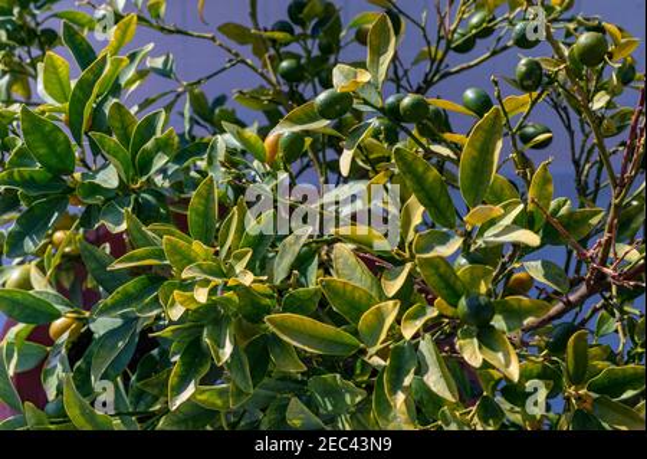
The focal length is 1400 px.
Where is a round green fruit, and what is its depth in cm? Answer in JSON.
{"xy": [476, 310], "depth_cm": 90.6}
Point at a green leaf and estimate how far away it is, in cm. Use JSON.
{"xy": [480, 157], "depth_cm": 94.9}
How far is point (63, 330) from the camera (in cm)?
116.6
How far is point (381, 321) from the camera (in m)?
0.93
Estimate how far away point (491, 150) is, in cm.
94.9
